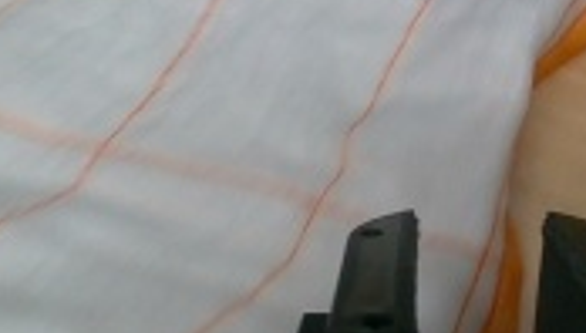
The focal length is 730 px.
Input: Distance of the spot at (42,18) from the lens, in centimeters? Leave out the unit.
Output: 17.9
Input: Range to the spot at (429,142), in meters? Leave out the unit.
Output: 0.133
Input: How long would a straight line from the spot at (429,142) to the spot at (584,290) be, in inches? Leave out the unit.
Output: 2.3
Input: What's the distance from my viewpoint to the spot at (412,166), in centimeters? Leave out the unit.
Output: 12.9
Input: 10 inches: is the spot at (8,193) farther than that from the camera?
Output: No
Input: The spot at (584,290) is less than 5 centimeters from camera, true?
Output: No
